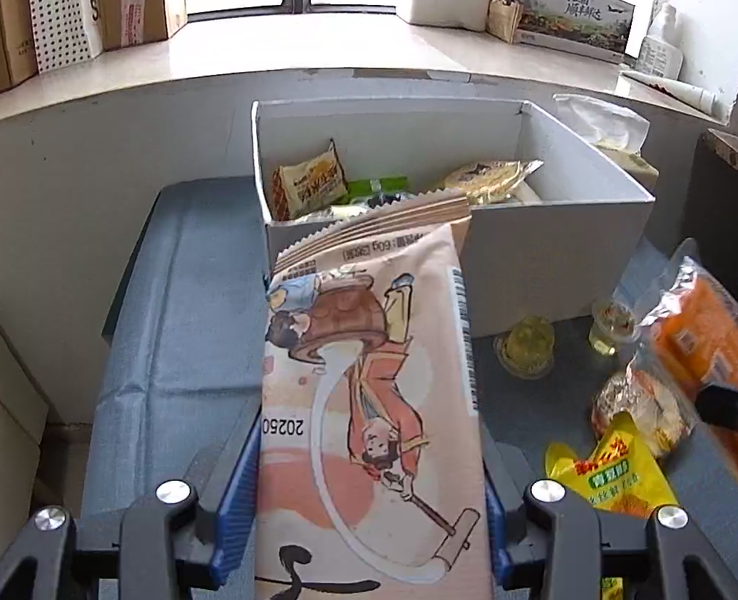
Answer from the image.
Depth of the point at column 225, row 475 from the viewer? Answer: 3.4in
Report the point-to-point distance between the point at column 664, row 265 and the point at column 528, row 522. Answer: 18.7in
closer to camera: the point at column 337, row 170 or the point at column 565, row 460? Answer: the point at column 565, row 460
